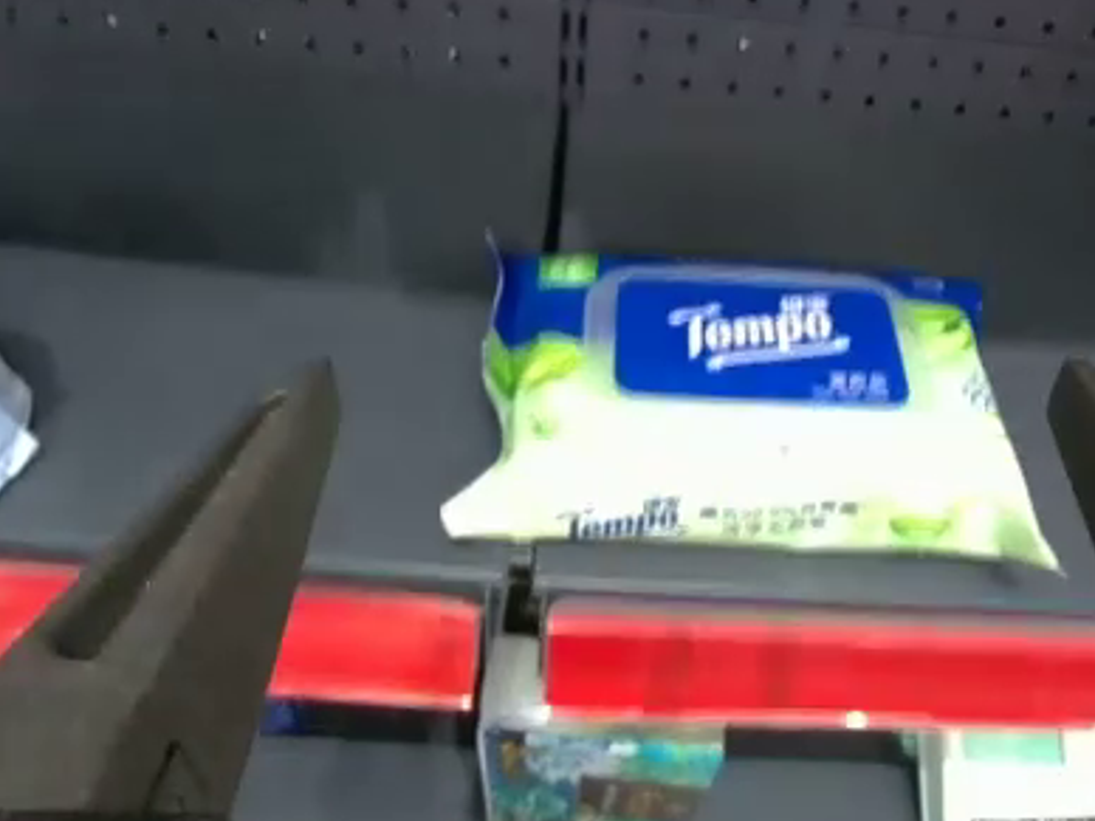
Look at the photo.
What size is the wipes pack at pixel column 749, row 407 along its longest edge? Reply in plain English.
From one end to the other, the wipes pack at pixel column 749, row 407 is roughly 174 mm.
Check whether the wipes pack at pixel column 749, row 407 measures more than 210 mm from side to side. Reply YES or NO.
NO
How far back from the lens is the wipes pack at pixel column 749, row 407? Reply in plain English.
The depth of the wipes pack at pixel column 749, row 407 is 300 mm.
